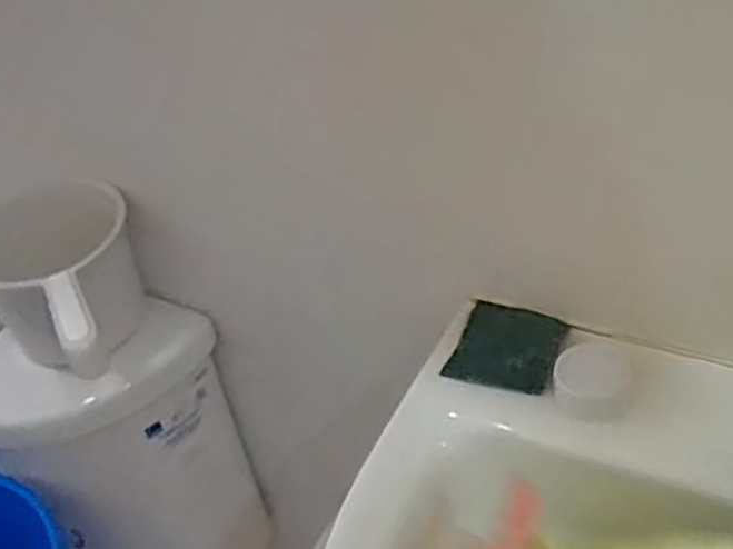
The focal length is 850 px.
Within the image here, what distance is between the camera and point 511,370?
0.56 m

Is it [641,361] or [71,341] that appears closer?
[641,361]

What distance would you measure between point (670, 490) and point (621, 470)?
3.0 cm

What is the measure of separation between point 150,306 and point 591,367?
17.91 inches

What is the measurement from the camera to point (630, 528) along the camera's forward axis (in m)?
0.49

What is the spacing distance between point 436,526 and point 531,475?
0.07m

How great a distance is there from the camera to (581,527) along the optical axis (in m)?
0.50

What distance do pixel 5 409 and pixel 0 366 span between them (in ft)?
0.19

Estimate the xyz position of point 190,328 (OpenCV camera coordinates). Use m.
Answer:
(-0.165, 0.051, 0.807)

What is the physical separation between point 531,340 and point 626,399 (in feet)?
0.24

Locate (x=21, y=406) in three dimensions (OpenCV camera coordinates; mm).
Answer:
(-424, 163, 1063)

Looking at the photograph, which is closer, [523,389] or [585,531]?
[585,531]

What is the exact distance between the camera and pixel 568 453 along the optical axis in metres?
0.52

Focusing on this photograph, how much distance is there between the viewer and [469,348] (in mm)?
584

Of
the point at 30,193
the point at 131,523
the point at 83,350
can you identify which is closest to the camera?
the point at 83,350

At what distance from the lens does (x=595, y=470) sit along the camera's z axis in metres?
0.51

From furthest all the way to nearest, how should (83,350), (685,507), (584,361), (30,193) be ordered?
(30,193)
(83,350)
(584,361)
(685,507)

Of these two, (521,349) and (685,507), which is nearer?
(685,507)

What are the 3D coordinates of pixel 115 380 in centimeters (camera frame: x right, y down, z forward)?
(-22.8, 9.6, 77.9)

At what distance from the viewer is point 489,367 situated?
1.851 ft

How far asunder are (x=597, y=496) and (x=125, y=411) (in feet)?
1.50

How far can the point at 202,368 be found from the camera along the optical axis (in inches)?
32.72

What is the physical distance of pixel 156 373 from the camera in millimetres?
786
